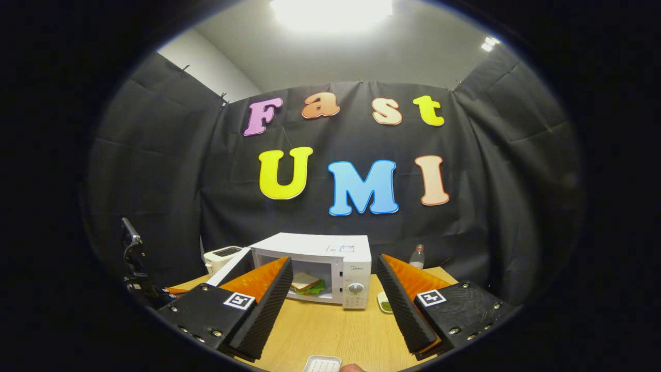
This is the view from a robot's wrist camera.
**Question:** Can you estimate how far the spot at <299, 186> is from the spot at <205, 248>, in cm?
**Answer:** 85.8cm

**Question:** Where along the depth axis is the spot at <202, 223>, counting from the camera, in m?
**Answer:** 0.875m

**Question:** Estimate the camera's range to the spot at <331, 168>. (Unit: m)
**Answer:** 0.843m

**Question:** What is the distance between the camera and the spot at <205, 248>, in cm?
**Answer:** 83.6cm

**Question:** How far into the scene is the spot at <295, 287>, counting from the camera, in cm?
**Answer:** 46.3cm

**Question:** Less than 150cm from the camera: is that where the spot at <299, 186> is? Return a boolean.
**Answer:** true

